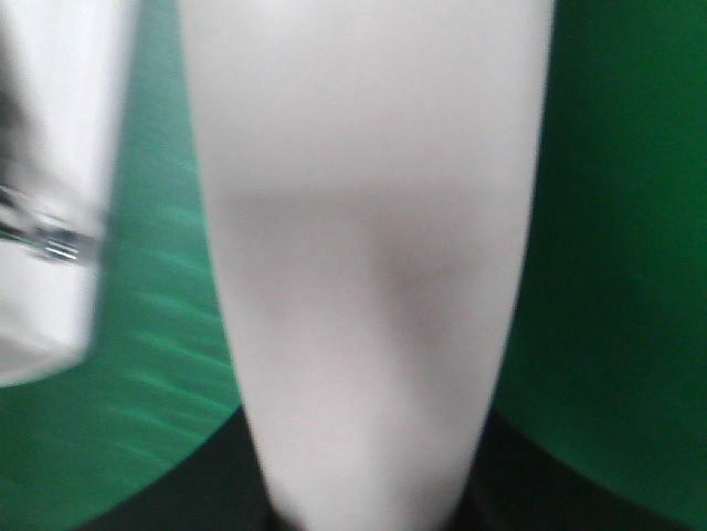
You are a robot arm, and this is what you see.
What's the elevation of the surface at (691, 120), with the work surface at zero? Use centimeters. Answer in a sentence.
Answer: It's 0.0 centimeters up.
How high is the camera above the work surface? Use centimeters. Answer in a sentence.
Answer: The camera is at 21.8 centimeters.
